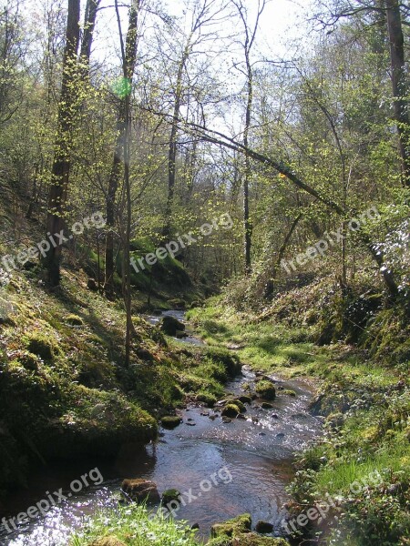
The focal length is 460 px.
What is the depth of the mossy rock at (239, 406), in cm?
895.3
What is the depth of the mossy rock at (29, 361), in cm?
643.4
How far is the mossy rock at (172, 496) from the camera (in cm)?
545.7
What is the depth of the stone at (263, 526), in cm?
501.2
